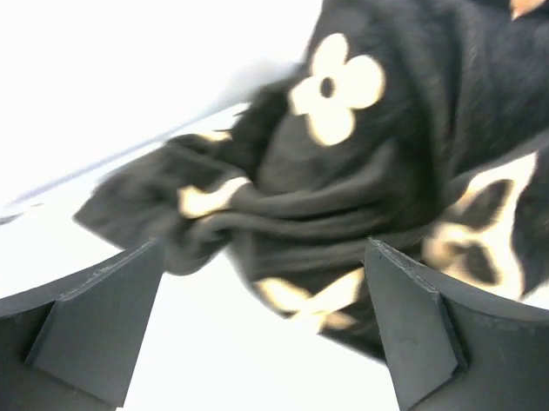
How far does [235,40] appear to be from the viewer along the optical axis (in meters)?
0.416

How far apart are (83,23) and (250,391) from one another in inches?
17.16

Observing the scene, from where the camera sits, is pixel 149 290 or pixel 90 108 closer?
pixel 149 290

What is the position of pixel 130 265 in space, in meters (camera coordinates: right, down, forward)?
(-0.050, 0.021, 0.118)

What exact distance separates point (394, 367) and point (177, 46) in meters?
0.380

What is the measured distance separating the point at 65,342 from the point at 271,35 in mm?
450

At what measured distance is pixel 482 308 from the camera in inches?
2.72

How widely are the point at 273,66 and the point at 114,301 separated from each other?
1.510ft

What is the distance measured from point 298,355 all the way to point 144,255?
1.167ft

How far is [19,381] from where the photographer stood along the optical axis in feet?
0.222

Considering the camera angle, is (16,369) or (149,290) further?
(149,290)

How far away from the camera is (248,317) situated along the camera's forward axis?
0.446 metres

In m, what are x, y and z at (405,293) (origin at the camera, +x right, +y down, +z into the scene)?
(0.039, 0.027, 0.102)

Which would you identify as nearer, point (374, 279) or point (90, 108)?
point (374, 279)

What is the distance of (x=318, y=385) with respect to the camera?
0.420 meters

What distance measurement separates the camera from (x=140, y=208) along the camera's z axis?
465 millimetres

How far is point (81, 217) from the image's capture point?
19.11 inches

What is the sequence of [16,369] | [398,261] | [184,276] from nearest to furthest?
[16,369] < [398,261] < [184,276]

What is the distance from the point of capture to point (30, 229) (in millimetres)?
478

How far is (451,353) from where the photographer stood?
7.5 centimetres

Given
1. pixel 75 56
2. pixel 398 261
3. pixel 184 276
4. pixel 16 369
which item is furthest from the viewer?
pixel 184 276

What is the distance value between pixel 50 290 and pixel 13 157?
0.367 meters

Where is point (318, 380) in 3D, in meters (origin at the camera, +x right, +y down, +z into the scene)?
(0.055, 0.220, 0.422)
